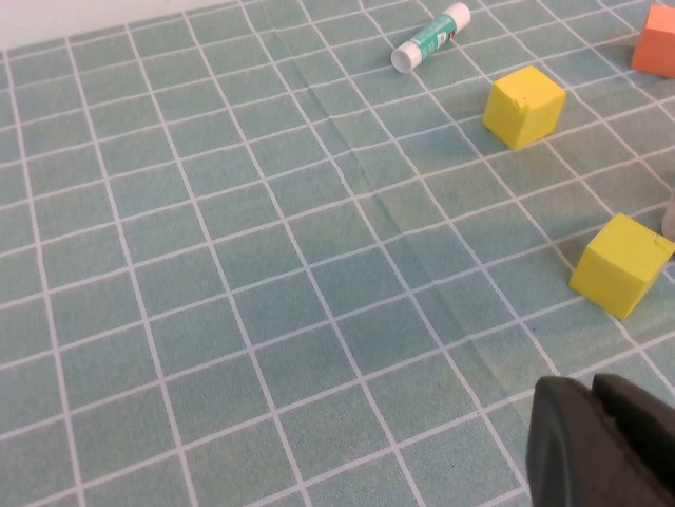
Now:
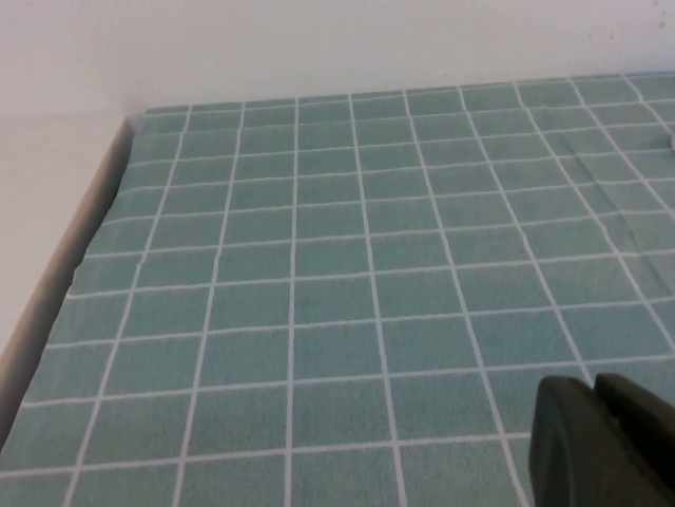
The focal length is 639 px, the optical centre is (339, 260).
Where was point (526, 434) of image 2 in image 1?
[294, 404]
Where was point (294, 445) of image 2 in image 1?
[84, 480]
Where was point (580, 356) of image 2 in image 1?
[331, 313]
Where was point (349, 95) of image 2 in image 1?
[66, 39]
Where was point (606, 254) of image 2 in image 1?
[344, 199]
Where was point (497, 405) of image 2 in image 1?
[266, 382]
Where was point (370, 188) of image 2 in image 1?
[111, 160]
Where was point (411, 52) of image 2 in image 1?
out of view
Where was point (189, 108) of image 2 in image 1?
out of view
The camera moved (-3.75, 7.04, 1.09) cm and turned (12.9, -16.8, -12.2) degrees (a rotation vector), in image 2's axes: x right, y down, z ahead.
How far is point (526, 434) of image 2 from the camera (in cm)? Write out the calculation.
In image 1: (294, 404)
Lens distortion: small
With the camera's turn undone = (294, 404) rotated by (-12.9, 16.8, 12.2) degrees = (438, 576)
Parallax in y = 576 - 434 = 142 px
Pixels from centre = 576 - 260 = 316 px
Depth = (focal length * move down - pixels from centre * move ahead) / parallax = (639 * 7.04 - 316 * 1.09) / 142 = (4498.56 - 344.44) / 142 = 4154.12 / 142 = 29.3 cm
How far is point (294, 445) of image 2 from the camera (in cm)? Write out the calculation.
In image 1: (84, 480)
Lens distortion: small
With the camera's turn undone = (84, 480) rotated by (-12.9, 16.8, 12.2) degrees = (213, 587)
Parallax in y = 587 - 445 = 142 px
Pixels from centre = 587 - 260 = 327 px
Depth = (focal length * move down - pixels from centre * move ahead) / parallax = (639 * 7.04 - 327 * 1.09) / 142 = (4498.56 - 356.43) / 142 = 4142.13 / 142 = 29.2 cm
